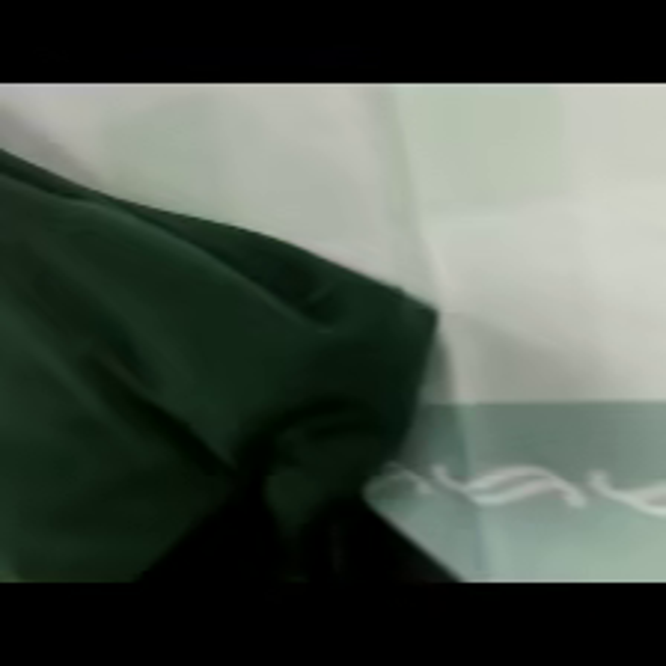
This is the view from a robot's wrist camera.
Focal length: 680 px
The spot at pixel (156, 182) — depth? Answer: about 17.7 centimetres
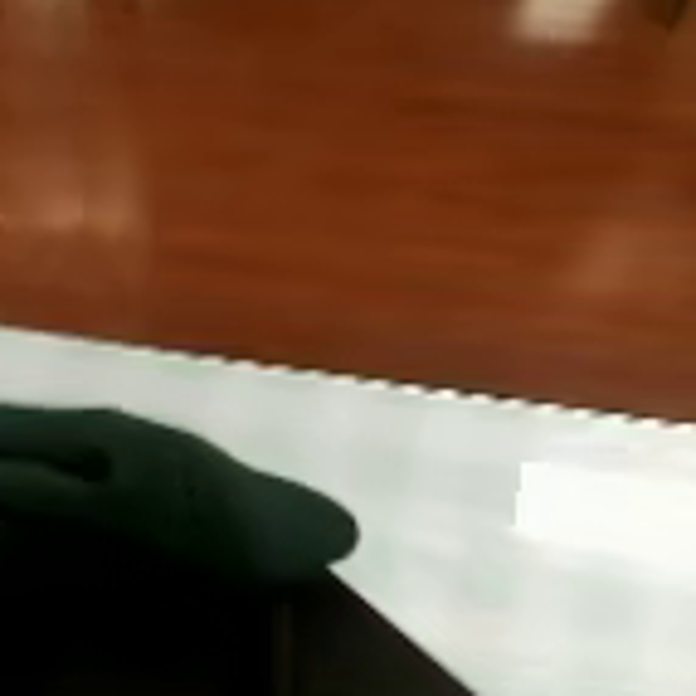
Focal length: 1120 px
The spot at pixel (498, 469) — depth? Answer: about 74.8 centimetres
